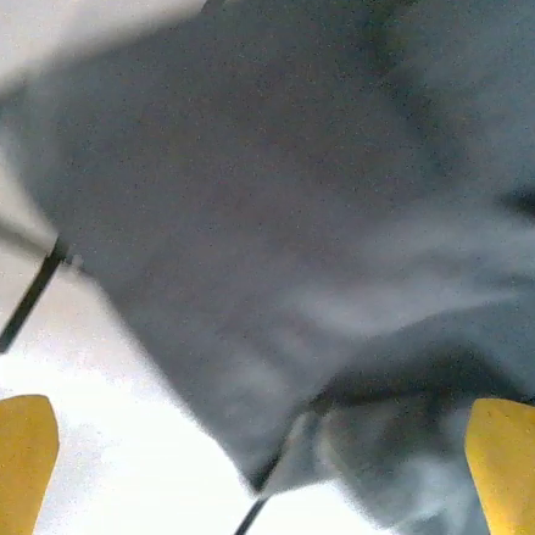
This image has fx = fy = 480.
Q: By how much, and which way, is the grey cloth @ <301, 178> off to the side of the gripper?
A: 1.2 centimeters right.
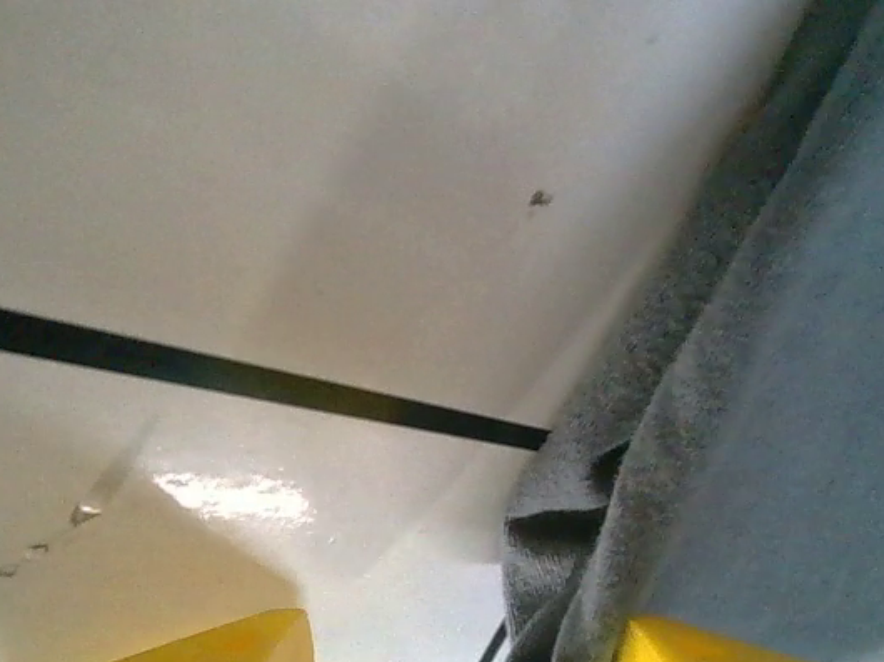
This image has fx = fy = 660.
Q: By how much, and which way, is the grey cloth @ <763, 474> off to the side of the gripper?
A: 5.0 centimeters right.
